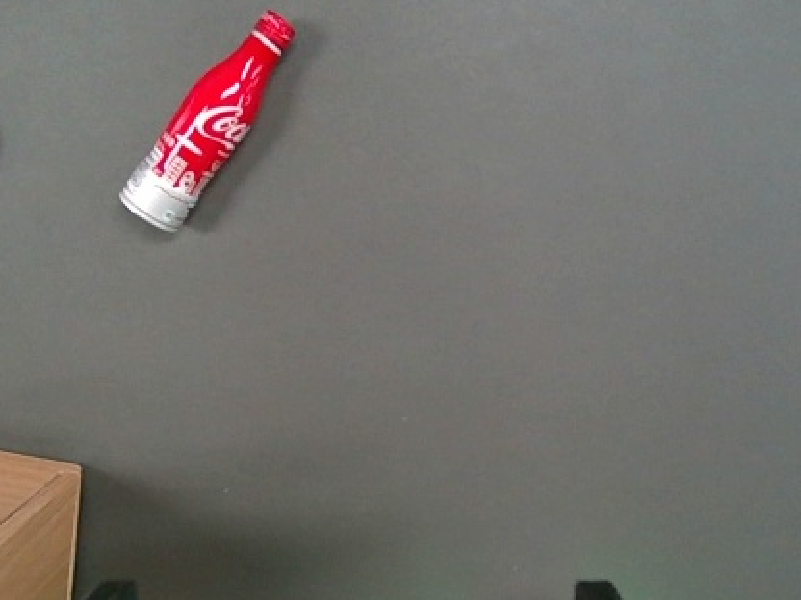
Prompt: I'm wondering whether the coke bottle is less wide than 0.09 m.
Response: yes

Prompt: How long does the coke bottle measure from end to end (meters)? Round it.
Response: I'd guess 0.19 m.

